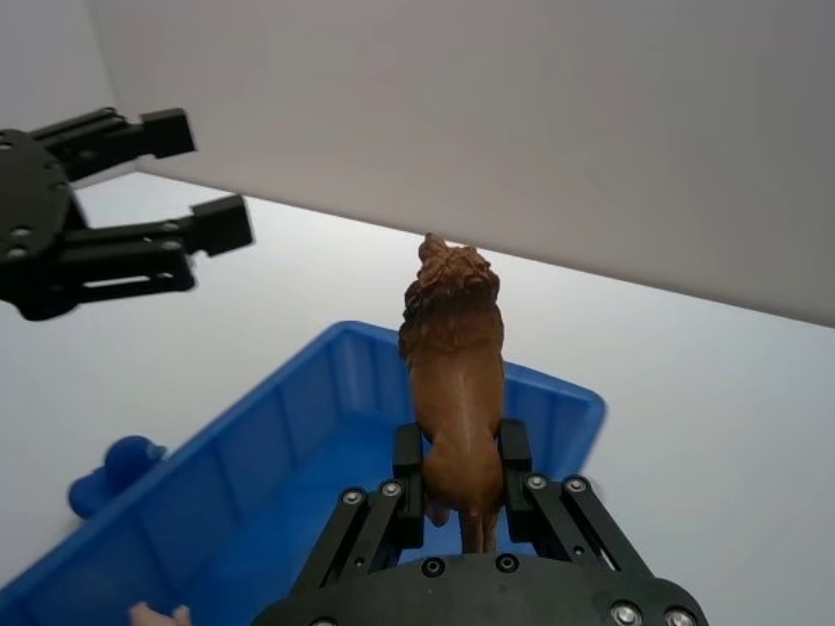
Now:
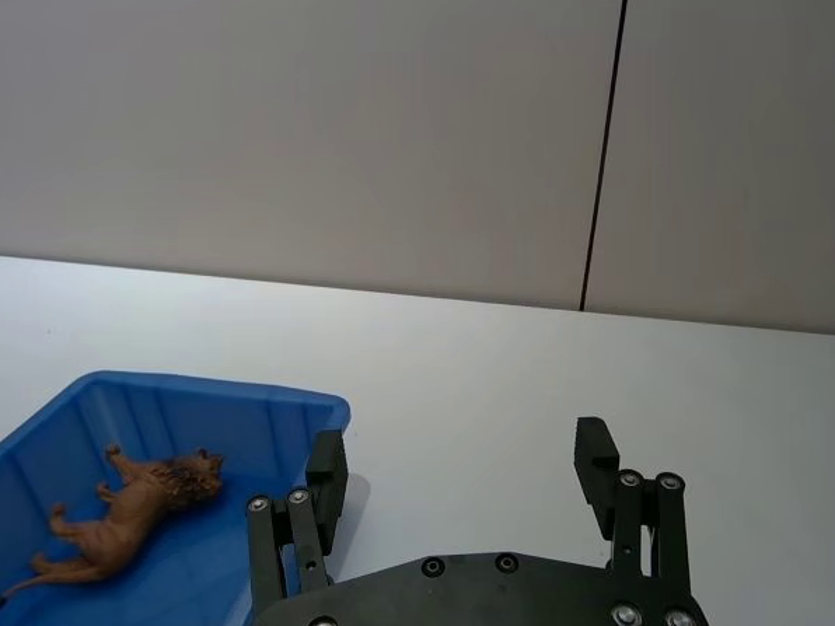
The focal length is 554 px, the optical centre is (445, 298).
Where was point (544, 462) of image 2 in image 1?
[818, 515]
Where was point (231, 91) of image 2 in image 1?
[489, 50]
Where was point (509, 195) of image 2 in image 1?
[794, 184]
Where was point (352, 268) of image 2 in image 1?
[582, 247]
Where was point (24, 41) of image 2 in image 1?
[307, 1]
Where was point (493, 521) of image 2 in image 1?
[753, 572]
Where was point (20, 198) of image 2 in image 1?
[281, 147]
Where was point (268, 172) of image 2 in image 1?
[511, 138]
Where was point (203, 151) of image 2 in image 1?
[450, 112]
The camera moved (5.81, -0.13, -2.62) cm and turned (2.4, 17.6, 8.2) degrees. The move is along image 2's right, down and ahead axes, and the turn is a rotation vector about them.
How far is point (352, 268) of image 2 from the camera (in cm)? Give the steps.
Same point in image 1: (582, 247)
Lens distortion: small
With the camera's turn undone = (582, 247) rotated by (-2.4, -17.6, -8.2) degrees = (403, 265)
Disparity in x = 403 − 352 = 51 px
Pixels from centre = 403 − 445 = -42 px
Depth = (focal length × move right − pixels from centre × move ahead) ÷ disparity = (554 × 5.81 − (-42) × (-2.62)) ÷ 51 = (3218.74 − 110.04) ÷ 51 = 3108.7 ÷ 51 = 61.0 cm
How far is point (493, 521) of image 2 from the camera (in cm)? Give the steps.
Same point in image 1: (753, 572)
Lens distortion: small
With the camera's turn undone = (753, 572) rotated by (-2.4, -17.6, -8.2) degrees = (594, 536)
Disparity in x = 594 − 493 = 101 px
Pixels from centre = 594 − 445 = 149 px
Depth = (focal length × move right − pixels from centre × move ahead) ÷ disparity = (554 × 5.81 − 149 × (-2.62)) ÷ 101 = (3218.74 − (-390.38)) ÷ 101 = 3609.12 ÷ 101 = 35.7 cm
